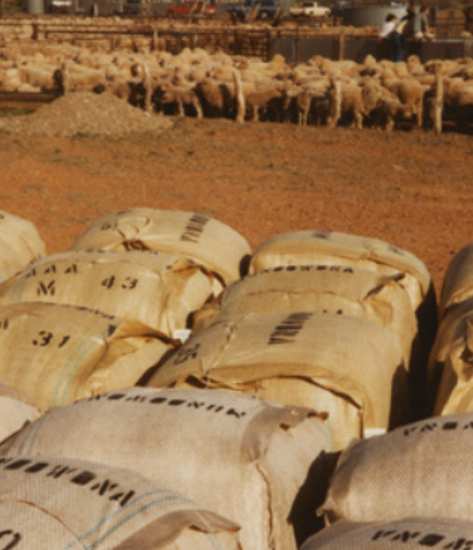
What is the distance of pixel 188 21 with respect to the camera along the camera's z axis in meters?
45.1

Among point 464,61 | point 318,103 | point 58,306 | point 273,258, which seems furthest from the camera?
point 464,61

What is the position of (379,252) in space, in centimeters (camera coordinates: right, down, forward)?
(83, -13, 574)

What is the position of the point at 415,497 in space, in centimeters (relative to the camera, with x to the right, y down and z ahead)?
(57, 70, 316)

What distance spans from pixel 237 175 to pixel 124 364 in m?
9.44

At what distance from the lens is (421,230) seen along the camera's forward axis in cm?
1047

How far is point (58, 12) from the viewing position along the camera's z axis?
68863mm

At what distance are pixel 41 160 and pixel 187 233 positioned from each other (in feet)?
30.0

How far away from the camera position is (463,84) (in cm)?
1862

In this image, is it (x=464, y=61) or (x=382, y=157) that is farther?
(x=464, y=61)

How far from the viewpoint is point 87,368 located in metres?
4.32

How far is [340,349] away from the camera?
13.5ft

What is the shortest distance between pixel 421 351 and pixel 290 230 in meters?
5.19

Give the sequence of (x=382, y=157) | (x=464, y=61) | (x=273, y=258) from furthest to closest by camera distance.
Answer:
(x=464, y=61) > (x=382, y=157) > (x=273, y=258)

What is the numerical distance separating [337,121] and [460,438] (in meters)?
15.8

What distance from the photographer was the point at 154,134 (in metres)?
17.6

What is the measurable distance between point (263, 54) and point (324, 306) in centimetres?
2549

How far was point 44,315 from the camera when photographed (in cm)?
451

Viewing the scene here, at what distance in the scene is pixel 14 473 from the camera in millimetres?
3015

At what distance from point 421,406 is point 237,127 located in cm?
1421

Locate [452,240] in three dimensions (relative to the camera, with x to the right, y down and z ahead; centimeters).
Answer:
(219, -35, 1001)

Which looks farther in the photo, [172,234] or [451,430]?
[172,234]

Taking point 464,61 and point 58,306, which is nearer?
point 58,306
